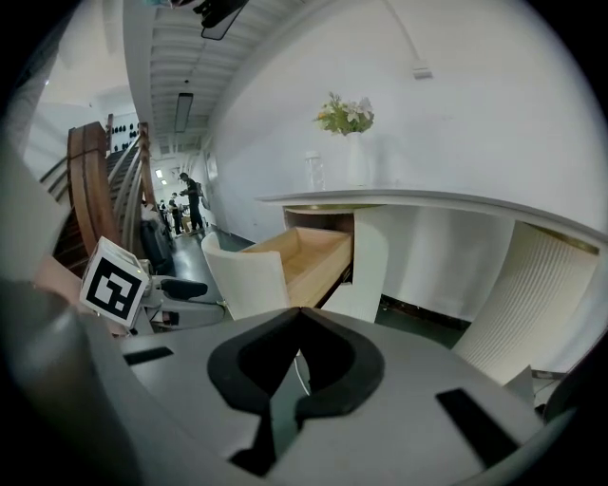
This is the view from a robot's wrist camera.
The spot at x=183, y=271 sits 5.3 feet from the camera.
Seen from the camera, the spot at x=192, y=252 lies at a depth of 7.2 feet.
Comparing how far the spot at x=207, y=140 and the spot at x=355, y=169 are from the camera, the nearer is the spot at x=355, y=169.
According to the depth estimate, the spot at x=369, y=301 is 1.6 feet from the camera.
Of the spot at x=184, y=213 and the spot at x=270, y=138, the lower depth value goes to the spot at x=270, y=138.
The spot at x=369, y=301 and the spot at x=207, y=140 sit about 13.1 feet from each other.
